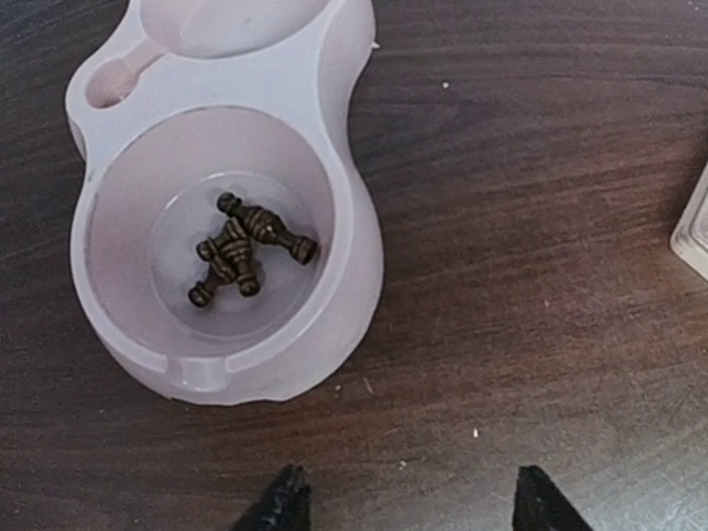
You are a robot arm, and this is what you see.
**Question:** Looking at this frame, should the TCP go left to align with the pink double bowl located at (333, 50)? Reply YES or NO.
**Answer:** YES

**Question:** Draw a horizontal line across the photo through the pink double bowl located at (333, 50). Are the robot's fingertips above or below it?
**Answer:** below

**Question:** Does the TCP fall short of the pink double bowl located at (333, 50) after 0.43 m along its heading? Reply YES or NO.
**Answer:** NO

